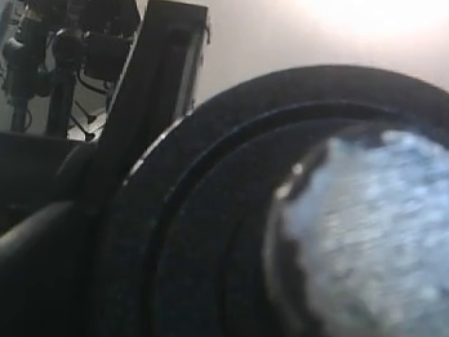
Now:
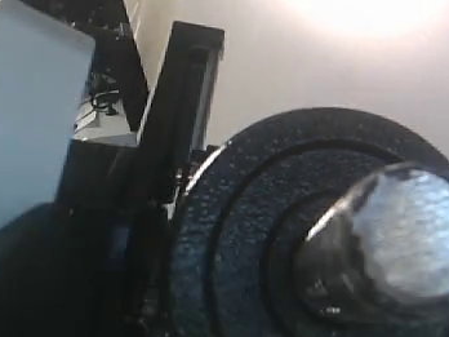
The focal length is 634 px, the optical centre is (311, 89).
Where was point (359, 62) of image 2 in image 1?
[377, 54]
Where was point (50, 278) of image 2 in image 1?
on the gripper
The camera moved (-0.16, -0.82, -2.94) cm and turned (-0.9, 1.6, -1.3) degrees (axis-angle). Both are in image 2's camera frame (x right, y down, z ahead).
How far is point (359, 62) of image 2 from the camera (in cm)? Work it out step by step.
In image 1: (377, 54)
Lens distortion: small
Without the rotation = (377, 54) rotated by (0.9, -1.6, 1.3) degrees = (360, 45)
Shift in y = 45 - 62 = -17 px
Pixels from centre = 45 - 89 = -44 px
Depth = (focal length * move down - pixels from centre * move ahead) / shift = (634 * (-0.82) - (-44) * (-2.94)) / (-17) = (-519.88 - 129.36) / (-17) = -649.24 / (-17) = 38.2 cm
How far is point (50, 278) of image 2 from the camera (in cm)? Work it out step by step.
In image 1: it moves with the camera, so can't triangulate
Estimated depth: about 9.3 cm
